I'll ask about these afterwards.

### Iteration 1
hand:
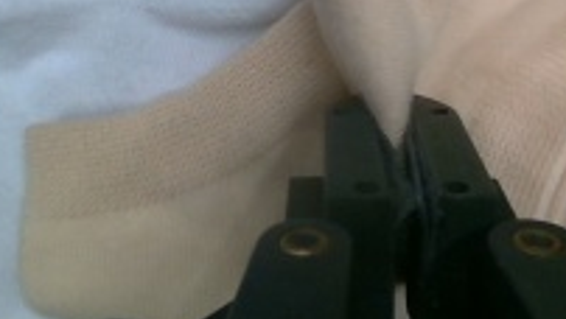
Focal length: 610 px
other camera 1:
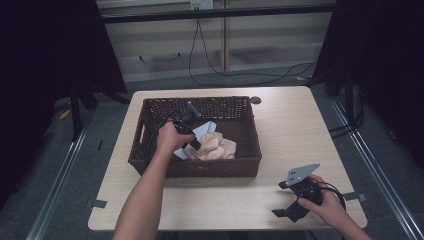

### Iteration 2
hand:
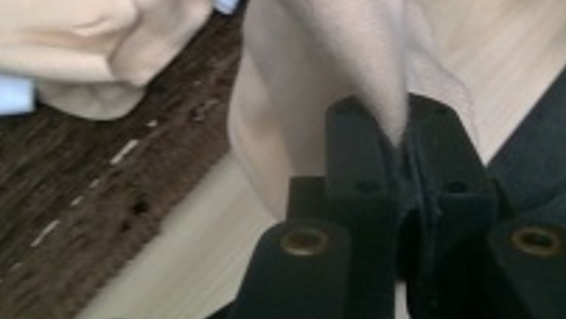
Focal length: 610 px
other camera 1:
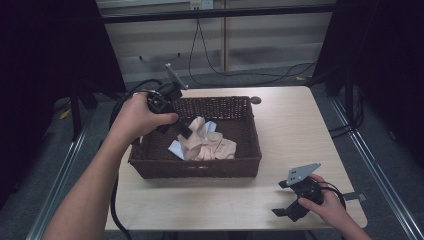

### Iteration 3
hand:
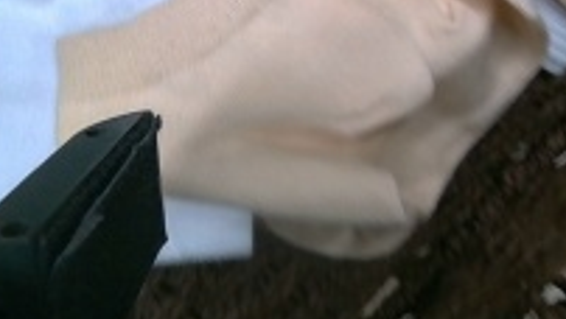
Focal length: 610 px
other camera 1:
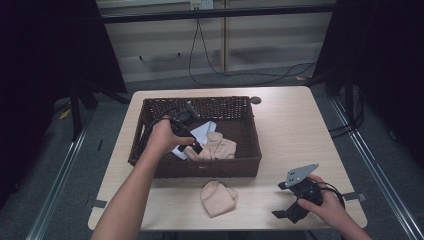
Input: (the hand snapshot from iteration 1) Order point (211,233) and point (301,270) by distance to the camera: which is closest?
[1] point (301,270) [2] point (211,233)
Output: 1
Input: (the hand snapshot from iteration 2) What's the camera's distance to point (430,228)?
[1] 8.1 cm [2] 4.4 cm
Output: 1
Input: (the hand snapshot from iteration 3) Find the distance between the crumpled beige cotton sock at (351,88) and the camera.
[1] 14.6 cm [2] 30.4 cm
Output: 1
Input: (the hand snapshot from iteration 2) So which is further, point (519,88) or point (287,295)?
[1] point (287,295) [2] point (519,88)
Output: 2
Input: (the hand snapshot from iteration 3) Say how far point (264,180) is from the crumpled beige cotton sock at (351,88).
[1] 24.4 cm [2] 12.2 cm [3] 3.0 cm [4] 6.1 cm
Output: 3
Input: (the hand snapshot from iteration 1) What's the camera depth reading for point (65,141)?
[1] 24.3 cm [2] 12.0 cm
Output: 2
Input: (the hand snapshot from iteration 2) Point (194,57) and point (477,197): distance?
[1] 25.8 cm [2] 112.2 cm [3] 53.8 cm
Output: 1
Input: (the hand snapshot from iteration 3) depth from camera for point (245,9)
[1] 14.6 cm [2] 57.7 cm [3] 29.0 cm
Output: 1
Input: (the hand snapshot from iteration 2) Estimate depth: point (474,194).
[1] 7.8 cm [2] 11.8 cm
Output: 1
